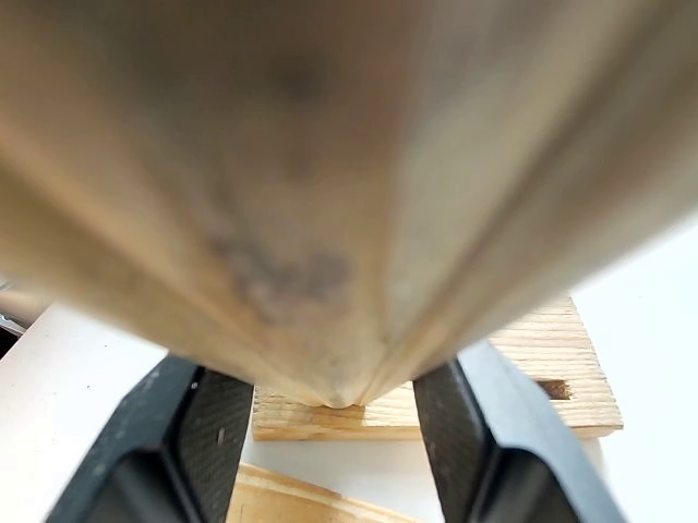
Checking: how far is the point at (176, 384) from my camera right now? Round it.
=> About 0.06 meters.
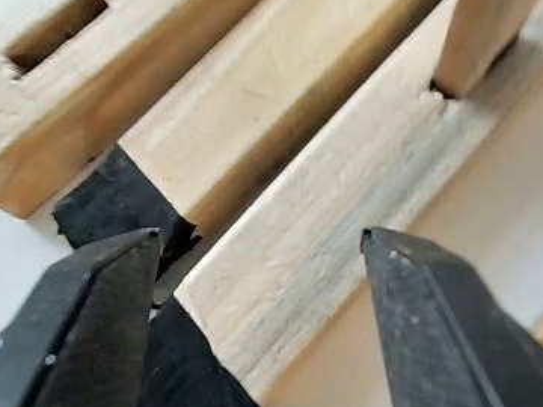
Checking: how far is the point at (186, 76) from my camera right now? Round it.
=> About 0.13 meters.
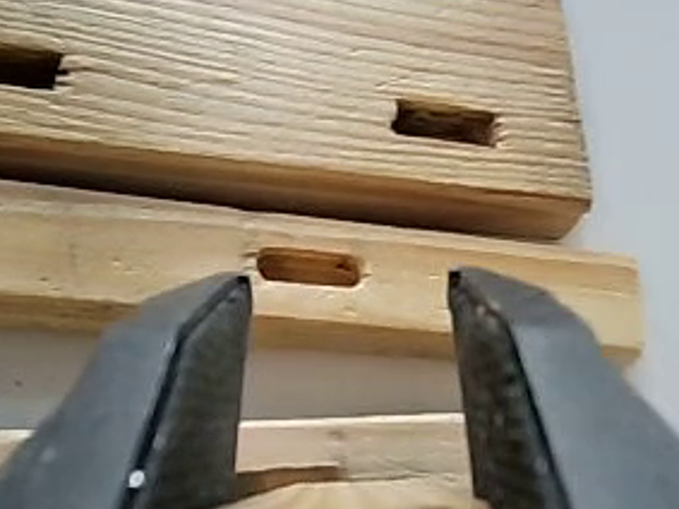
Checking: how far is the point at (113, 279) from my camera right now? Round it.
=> About 0.16 meters.
